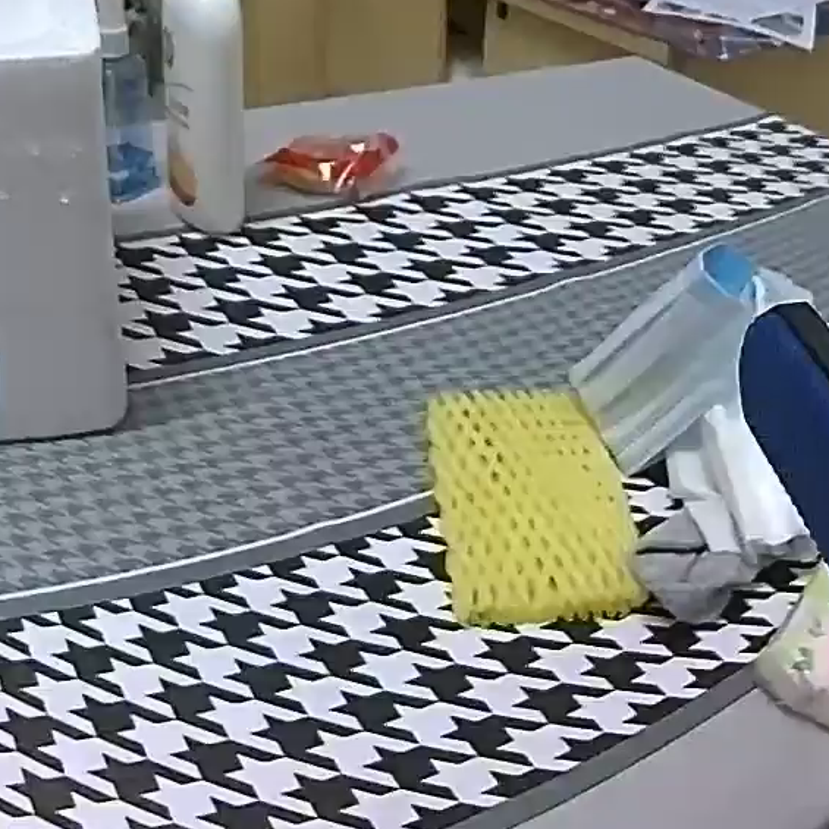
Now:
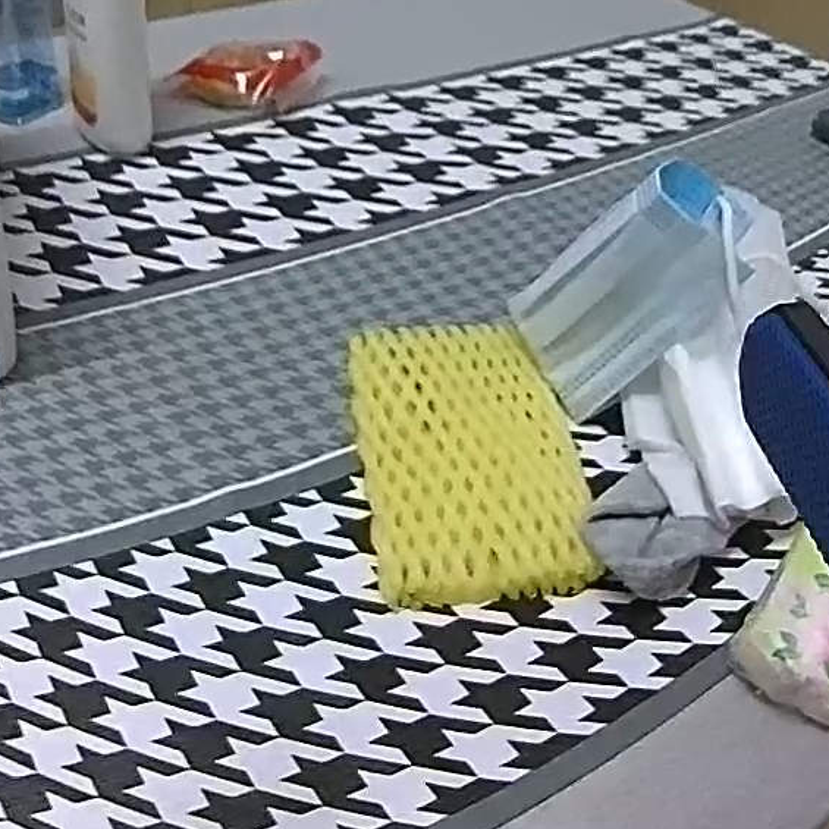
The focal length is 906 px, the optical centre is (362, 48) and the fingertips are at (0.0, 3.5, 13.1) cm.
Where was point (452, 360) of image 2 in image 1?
[519, 419]
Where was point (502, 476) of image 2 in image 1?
[561, 517]
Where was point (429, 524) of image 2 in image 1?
[497, 556]
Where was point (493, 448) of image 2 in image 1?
[554, 493]
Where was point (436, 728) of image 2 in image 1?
[500, 726]
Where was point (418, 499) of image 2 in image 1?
[488, 535]
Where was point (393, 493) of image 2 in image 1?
[466, 530]
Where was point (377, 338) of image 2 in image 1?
[453, 400]
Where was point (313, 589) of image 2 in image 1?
[394, 608]
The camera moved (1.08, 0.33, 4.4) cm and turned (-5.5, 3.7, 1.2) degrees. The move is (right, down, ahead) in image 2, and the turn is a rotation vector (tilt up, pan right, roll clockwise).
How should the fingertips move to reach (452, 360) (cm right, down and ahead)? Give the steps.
Same point in image 1: (519, 419)
Lens distortion: too large to triangulate
Estimated depth ≈ 28.6 cm
Right of the camera ≈ 3.0 cm
Down from the camera ≈ 10.3 cm
From the fingertips = (right, down, depth) - fingertips = (3.0, 10.3, 28.6) - (0.0, 3.5, 13.1) = (3.0, 6.8, 15.5) cm
Between the fingers? no
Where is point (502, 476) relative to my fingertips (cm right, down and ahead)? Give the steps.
Same point in image 1: (561, 517)
Lens distortion: too large to triangulate
Estimated depth ≈ 23.9 cm
Right of the camera ≈ 4.1 cm
Down from the camera ≈ 12.4 cm
From the fingertips = (right, down, depth) - fingertips = (4.1, 12.4, 23.9) - (0.0, 3.5, 13.1) = (4.1, 8.9, 10.8) cm
Between the fingers? no
